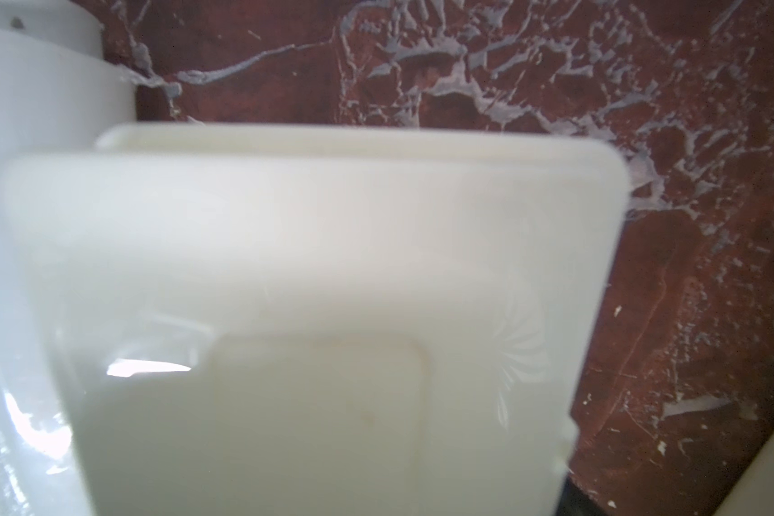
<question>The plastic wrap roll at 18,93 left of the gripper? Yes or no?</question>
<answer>yes</answer>
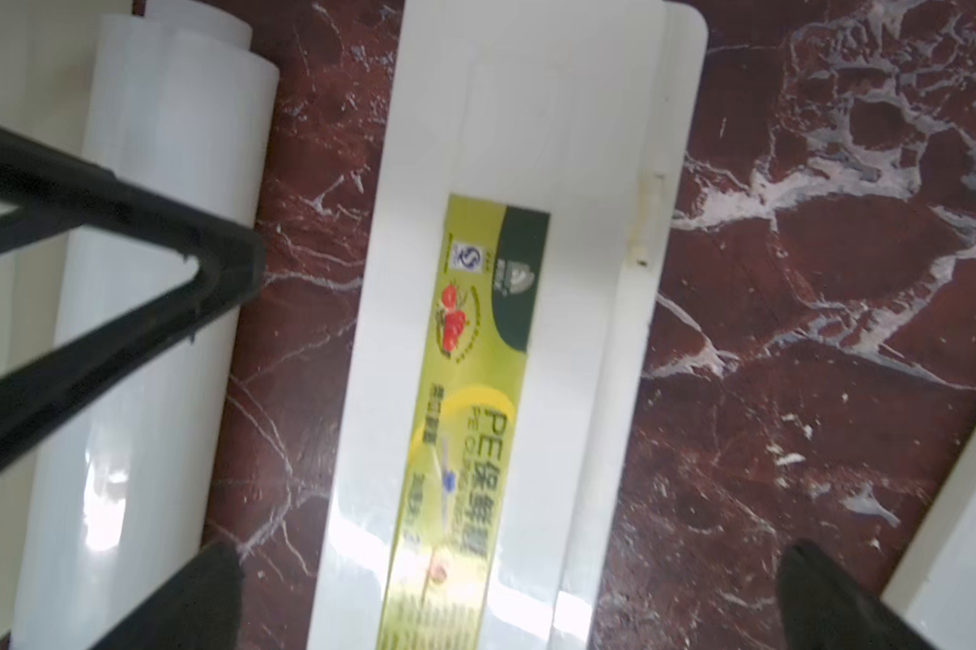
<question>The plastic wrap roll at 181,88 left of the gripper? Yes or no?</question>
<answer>yes</answer>
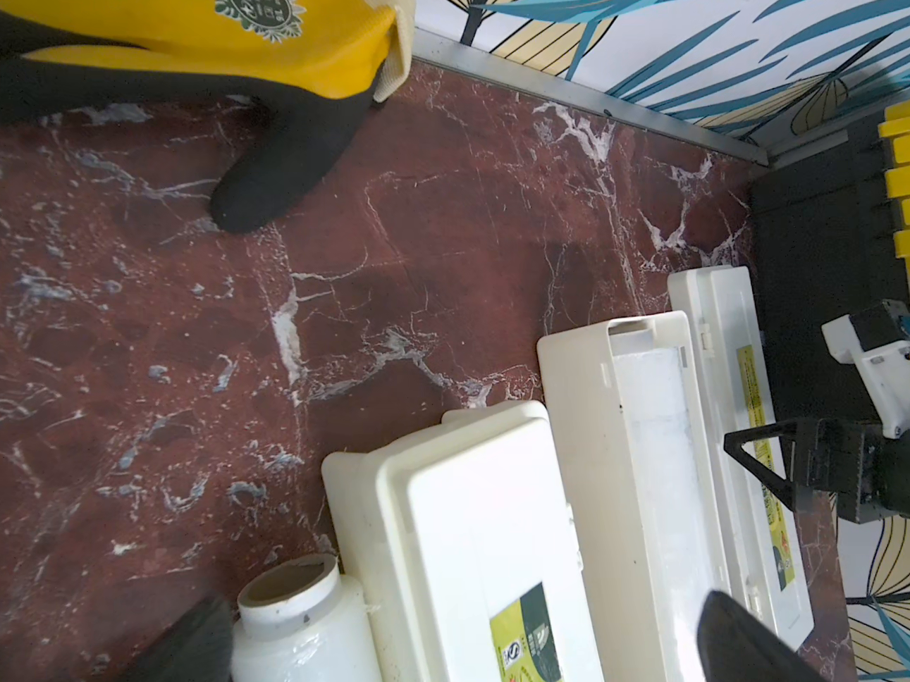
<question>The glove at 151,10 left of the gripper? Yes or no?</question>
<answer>yes</answer>
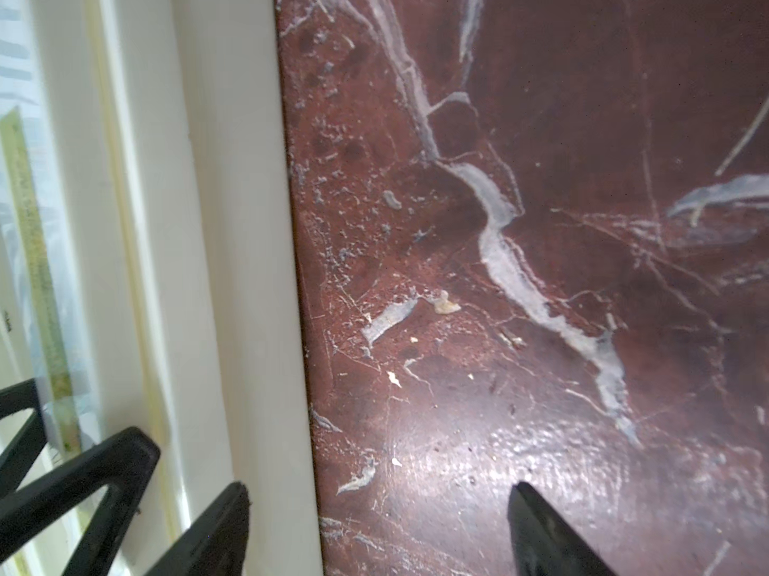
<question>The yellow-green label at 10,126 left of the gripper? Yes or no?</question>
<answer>yes</answer>
